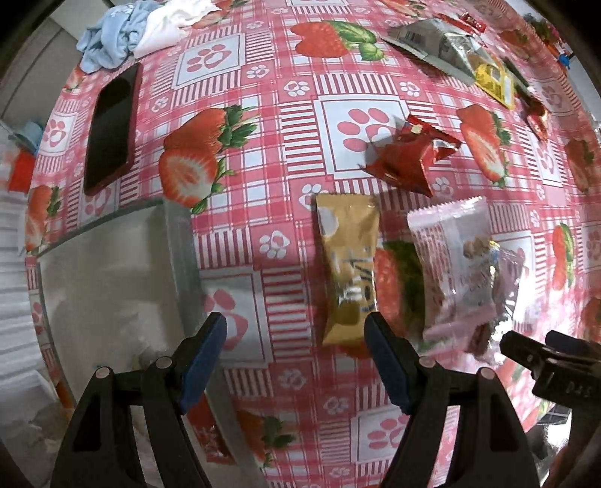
<question>How far is point x=472, y=213 away from point x=146, y=228?
[A] 427 mm
[B] 232 mm</question>
<answer>B</answer>
<question>Could you check if point x=410, y=120 is closer to the camera than 300 mm?
[A] Yes
[B] No</question>
<answer>A</answer>
<question>Depth check: which is nearer the camera, point x=472, y=213 or point x=375, y=444?
[A] point x=472, y=213
[B] point x=375, y=444</question>
<answer>A</answer>
<question>More than 100 mm between the camera and point x=159, y=216?
[A] No
[B] Yes</question>
<answer>B</answer>
<question>Any idea how far point x=221, y=212 is from point x=375, y=444?
[A] 151 mm
[B] 374 mm
[C] 588 mm
[D] 238 mm</question>
<answer>D</answer>
<question>Point x=146, y=228 is how far from the camera?
[A] 90 mm
[B] 156 mm</question>
<answer>B</answer>
<question>So how far away from us is point x=234, y=251 in this picture?
[A] 343 mm
[B] 156 mm</question>
<answer>B</answer>
<question>What is the Euclidean distance between point x=234, y=251 and point x=410, y=120?
[A] 287 mm
[B] 876 mm
[C] 164 mm
[D] 501 mm</question>
<answer>C</answer>
